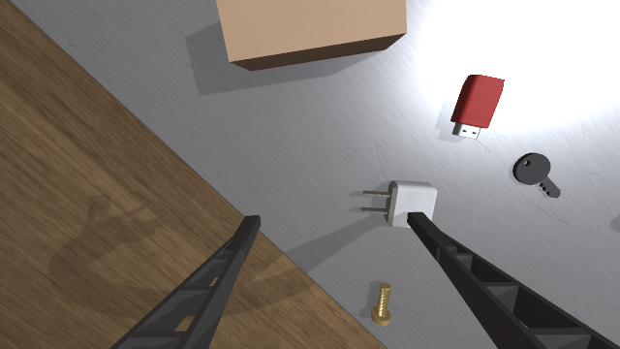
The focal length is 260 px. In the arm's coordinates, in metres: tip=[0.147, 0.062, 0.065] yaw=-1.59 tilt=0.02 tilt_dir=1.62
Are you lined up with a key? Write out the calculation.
Key: pixel (536, 173)
Where the gripper would land: (332, 207)
Offset right in the picture ≈ 0.139 m
Offset up in the picture ≈ 0.025 m
Picture right, in the arm's axes = (cos(yaw), sin(yaw)) = (cos(-1.59), sin(-1.59)) = (-0.019, -1.000)
Picture up, in the arm's axes = (-sin(yaw), cos(yaw)) = (1.000, -0.019)
Move = offset right × picture right + offset up × picture up = 0.139 × (-0.019, -1.000) + 0.025 × (1.000, -0.019) = (0.022, -0.139) m
Target = tip + move = (0.147, 0.062) + (0.022, -0.139) = (0.169, -0.077) m
Length of the move = √(0.022² + (-0.139)²) = 0.141 m
Lined up (within 0.02 m)? 0.141 ≥ 0.02, so no
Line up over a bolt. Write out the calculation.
Bolt: pixel (381, 309)
Where the gripper would land: (332, 207)
Offset right in the picture ≈ 0.037 m
Offset up in the picture ≈ -0.083 m
Picture right, in the arm's axes = (cos(yaw), sin(yaw)) = (cos(-1.59), sin(-1.59)) = (-0.019, -1.000)
Picture up, in the arm's axes = (-sin(yaw), cos(yaw)) = (1.000, -0.019)
Move = offset right × picture right + offset up × picture up = 0.037 × (-0.019, -1.000) + (-0.083) × (1.000, -0.019) = (-0.084, -0.035) m
Target = tip + move = (0.147, 0.062) + (-0.084, -0.035) = (0.063, 0.027) m
Length of the move = √((-0.084)² + (-0.035)²) = 0.091 m
Lined up to begin with (within 0.02 m)? 0.091 ≥ 0.02, so no
